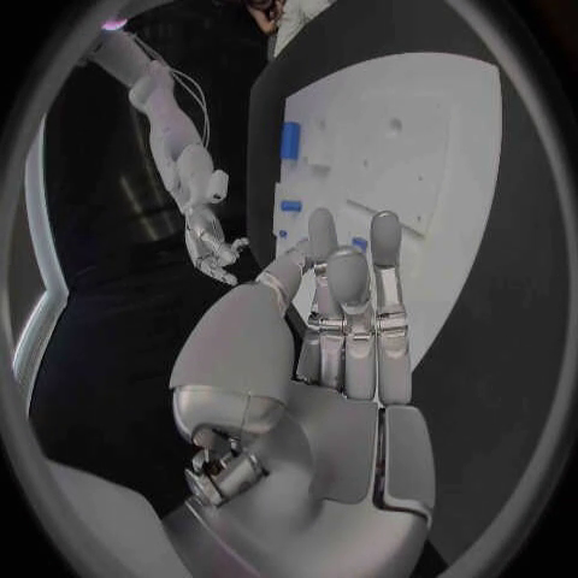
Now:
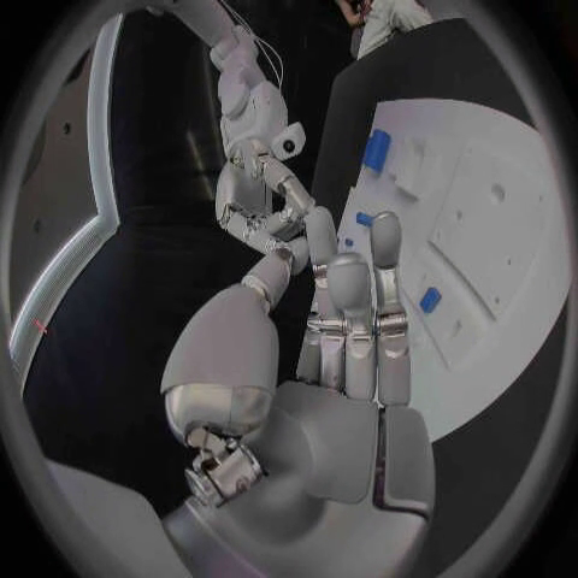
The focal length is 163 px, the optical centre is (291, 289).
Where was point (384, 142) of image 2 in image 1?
[295, 131]
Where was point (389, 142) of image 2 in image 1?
[299, 129]
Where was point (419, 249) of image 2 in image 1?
[340, 210]
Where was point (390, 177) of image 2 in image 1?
[304, 160]
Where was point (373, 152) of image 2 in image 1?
[287, 144]
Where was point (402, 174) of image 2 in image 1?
[313, 152]
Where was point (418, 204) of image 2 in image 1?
[331, 172]
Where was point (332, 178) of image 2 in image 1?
[261, 183]
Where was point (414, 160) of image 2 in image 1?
[320, 135]
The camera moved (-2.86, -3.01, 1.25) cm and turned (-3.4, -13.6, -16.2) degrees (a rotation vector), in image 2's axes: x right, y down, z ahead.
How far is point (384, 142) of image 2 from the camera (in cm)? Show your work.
Same point in image 1: (295, 131)
Lens distortion: too large to triangulate
Depth by eye ≈ 21.1 cm
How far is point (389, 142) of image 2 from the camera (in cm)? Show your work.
Same point in image 1: (299, 129)
Lens distortion: too large to triangulate
Depth by eye ≈ 21.2 cm
